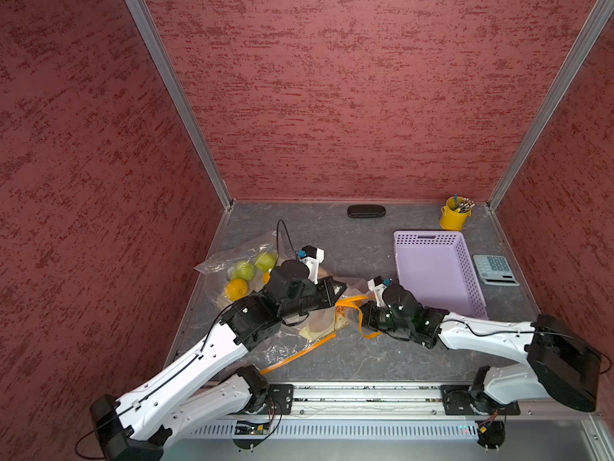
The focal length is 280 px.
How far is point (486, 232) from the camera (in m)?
1.144
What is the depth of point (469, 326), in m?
0.552
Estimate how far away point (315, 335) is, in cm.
78.5
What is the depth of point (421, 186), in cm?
119.2
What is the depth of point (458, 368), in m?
0.810
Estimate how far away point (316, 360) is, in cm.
82.2
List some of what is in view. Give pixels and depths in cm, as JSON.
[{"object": "yellow pen cup", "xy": [453, 216], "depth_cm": 107.5}, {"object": "black glasses case", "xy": [358, 210], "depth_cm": 118.1}, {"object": "grey desk calculator", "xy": [492, 270], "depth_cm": 100.1}, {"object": "pens in cup", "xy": [461, 204], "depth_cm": 99.7}]
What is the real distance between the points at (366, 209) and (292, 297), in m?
0.707
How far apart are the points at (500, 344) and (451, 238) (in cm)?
58.9
